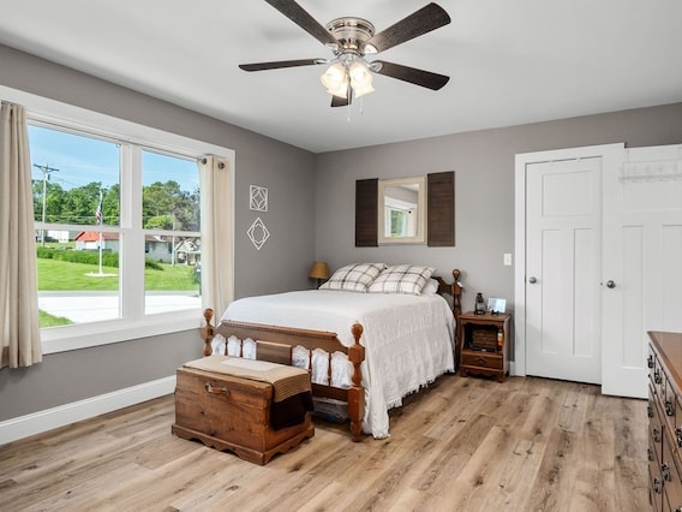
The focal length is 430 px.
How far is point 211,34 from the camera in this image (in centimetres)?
256

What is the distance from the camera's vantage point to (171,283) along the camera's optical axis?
3.88 metres

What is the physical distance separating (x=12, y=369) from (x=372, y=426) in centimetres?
231

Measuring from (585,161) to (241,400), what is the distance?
3.54m

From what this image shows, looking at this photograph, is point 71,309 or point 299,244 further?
point 299,244

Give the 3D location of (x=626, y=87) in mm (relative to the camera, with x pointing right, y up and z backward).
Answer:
(2168, 1282, -3201)

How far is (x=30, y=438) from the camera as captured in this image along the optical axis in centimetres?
282

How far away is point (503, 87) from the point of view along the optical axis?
10.6 feet

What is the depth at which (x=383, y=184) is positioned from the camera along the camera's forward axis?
4.99 meters

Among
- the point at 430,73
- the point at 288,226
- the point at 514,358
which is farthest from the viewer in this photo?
the point at 288,226

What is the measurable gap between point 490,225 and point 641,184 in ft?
4.34

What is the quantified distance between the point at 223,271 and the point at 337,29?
257 cm

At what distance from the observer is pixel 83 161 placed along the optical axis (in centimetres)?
327

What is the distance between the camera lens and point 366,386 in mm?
2781

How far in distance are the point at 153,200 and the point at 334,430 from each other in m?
2.43

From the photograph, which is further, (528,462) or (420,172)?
(420,172)

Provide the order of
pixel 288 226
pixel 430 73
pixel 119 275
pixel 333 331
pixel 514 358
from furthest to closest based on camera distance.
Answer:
pixel 288 226, pixel 514 358, pixel 119 275, pixel 333 331, pixel 430 73

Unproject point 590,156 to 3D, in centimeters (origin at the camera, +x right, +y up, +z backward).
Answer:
(226, 90, -383)

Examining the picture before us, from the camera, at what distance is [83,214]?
3.27 meters

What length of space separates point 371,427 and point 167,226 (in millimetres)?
2458

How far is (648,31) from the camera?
240 cm

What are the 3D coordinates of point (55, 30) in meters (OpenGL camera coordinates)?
(-1.65, 1.31, -2.56)
